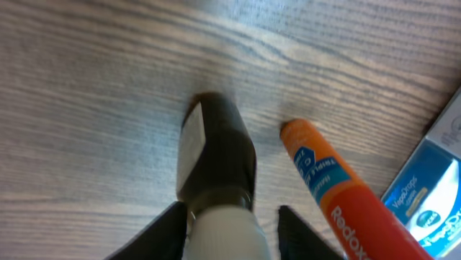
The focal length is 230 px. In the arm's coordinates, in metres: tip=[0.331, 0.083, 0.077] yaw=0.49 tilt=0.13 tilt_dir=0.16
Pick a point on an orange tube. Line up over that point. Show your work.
Orange tube: pixel (375, 238)
Where the gripper would land: (216, 121)
Error right in the picture ~ 0.058 m
Error up in the picture ~ -0.007 m
Picture right, in the arm's axes = (cos(yaw), sin(yaw)) = (cos(0.49), sin(0.49)) = (0.882, 0.471)
Picture up, in the arm's axes = (-sin(yaw), cos(yaw)) = (-0.471, 0.882)
Move = error right * picture right + error up * picture up = 0.058 * (0.882, 0.471) + (-0.007) * (-0.471, 0.882) = (0.054, 0.021) m
Target = tip + move = (0.331, 0.083) + (0.054, 0.021) = (0.385, 0.104) m
Length of the move = sqrt(0.054**2 + 0.021**2) = 0.058 m
Lined up to begin with (within 0.02 m)? 0.058 >= 0.02, so no
